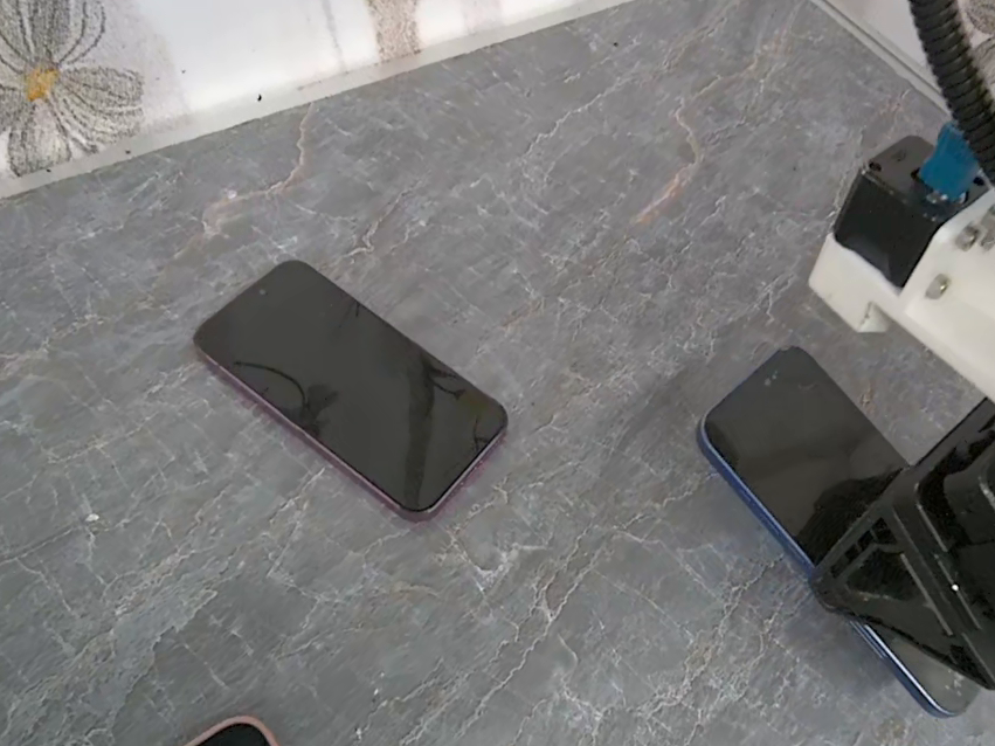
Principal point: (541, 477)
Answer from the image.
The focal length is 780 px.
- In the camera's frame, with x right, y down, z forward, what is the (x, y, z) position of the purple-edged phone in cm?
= (-11.8, -5.2, 37.6)
